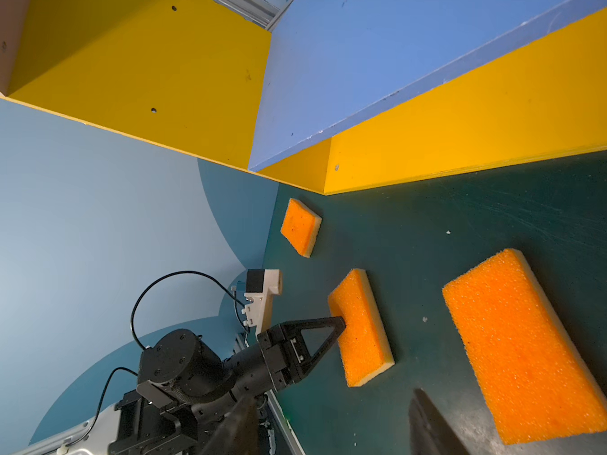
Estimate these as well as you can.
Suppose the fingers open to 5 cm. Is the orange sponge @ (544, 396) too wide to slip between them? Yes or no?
Yes.

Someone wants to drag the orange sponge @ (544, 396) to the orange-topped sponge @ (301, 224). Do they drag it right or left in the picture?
left

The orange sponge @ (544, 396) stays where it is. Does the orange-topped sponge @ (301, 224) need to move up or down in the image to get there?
down

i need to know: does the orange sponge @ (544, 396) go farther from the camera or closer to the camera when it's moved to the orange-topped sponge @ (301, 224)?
farther

